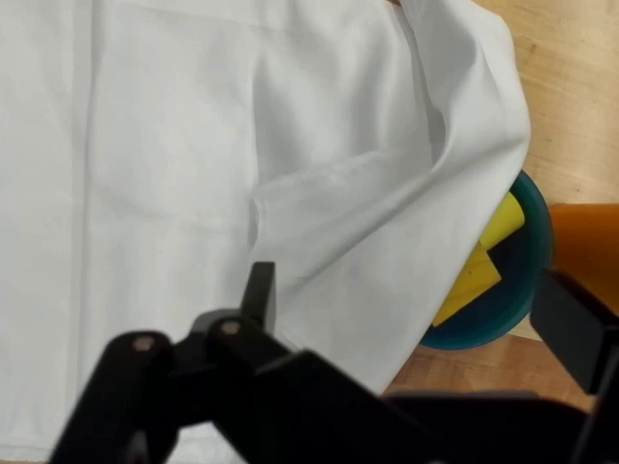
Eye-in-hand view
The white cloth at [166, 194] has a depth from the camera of 299 mm.
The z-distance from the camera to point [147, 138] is 294 mm.
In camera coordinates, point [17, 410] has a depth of 298 mm.
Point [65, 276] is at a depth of 295 mm.
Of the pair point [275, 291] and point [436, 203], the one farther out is point [436, 203].
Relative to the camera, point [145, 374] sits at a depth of 95 mm.
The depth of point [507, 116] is 247 mm.
